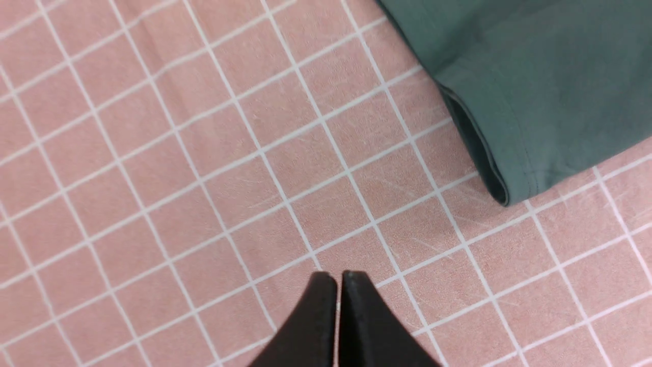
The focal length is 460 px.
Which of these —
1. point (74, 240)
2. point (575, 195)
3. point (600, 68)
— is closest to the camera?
point (600, 68)

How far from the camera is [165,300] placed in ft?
1.077

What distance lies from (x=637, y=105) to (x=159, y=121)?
0.994 ft

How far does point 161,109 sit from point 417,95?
0.178m

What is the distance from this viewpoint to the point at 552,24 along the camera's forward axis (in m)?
0.280

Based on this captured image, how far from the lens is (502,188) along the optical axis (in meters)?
0.292

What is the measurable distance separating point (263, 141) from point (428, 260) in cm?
13.9

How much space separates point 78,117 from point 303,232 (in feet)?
0.596

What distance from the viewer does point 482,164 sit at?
29.1 cm

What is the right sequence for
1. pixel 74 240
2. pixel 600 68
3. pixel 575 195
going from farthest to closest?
pixel 74 240, pixel 575 195, pixel 600 68

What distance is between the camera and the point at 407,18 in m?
0.302

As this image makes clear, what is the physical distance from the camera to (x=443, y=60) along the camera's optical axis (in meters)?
0.301

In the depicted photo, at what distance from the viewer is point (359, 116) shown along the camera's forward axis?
312mm

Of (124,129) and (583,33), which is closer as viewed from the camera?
(583,33)

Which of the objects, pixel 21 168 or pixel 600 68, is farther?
pixel 21 168

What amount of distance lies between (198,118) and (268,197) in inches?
2.89

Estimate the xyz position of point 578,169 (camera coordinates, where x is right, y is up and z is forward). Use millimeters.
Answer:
(154, 12, 284)

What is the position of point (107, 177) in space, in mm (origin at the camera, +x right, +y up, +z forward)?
(-158, 8, 330)

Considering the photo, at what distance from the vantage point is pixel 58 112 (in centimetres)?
33.2

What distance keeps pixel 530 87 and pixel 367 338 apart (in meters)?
0.240

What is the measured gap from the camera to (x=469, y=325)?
0.309m

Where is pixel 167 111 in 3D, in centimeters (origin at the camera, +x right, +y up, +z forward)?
(-11.3, 5.5, 32.4)
